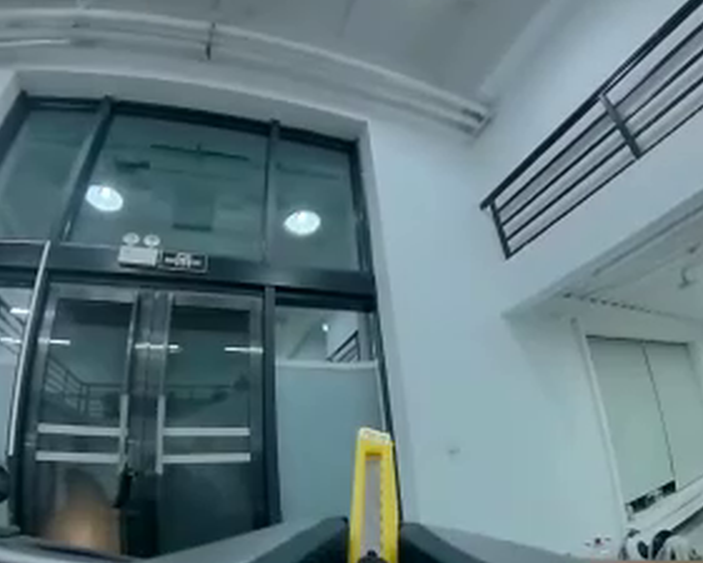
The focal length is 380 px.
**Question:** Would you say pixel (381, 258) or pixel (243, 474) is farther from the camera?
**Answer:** pixel (381, 258)

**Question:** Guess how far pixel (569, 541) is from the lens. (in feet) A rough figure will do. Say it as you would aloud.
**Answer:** eight feet

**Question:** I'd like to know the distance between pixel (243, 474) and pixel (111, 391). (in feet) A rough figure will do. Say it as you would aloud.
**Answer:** three feet

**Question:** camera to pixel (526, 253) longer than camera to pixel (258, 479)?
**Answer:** yes

